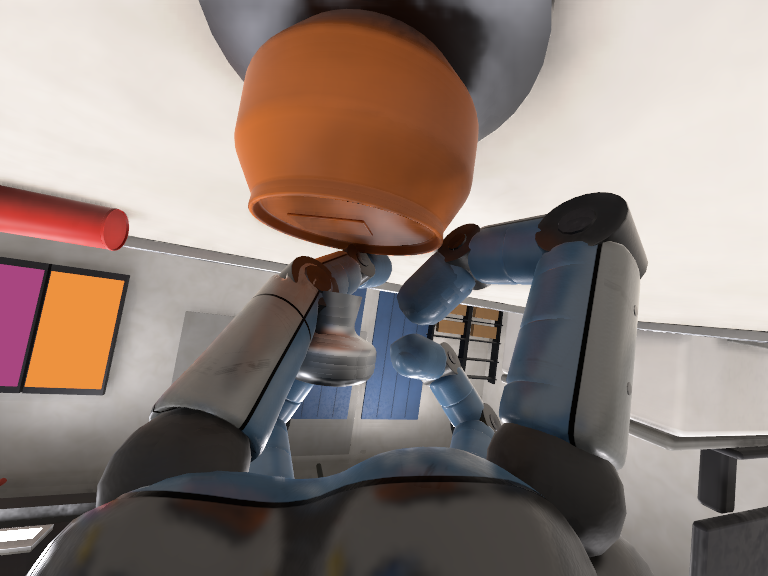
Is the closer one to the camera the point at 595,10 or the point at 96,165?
the point at 595,10

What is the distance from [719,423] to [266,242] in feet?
4.994

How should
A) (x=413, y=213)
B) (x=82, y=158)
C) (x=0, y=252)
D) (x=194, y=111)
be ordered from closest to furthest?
(x=413, y=213)
(x=194, y=111)
(x=82, y=158)
(x=0, y=252)

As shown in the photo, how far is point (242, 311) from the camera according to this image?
0.065 meters

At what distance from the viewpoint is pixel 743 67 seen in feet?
0.263

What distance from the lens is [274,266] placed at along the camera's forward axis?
797 millimetres

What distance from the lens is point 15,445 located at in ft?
15.430

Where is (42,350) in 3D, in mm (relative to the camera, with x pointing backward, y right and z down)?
(-4681, -5785, 1059)

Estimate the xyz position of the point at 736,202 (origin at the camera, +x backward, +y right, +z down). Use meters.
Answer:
(-0.150, 0.191, -0.046)

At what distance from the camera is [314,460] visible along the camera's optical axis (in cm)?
632.8

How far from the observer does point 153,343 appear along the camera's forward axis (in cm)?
536.5

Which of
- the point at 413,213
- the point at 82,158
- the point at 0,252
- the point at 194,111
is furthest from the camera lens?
the point at 0,252

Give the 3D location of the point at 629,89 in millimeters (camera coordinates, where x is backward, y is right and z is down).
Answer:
(-93, 82, -66)

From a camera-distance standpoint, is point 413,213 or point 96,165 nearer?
point 413,213

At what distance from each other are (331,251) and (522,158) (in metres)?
0.385

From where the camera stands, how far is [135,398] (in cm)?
525.8

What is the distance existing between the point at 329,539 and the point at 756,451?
1821 mm

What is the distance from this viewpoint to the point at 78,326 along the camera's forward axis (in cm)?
484.1

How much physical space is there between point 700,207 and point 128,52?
0.958 ft

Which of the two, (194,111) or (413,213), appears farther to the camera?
(194,111)

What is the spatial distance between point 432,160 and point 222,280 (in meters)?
6.643

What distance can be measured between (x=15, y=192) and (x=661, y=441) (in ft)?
5.297

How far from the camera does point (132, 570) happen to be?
0.087 feet
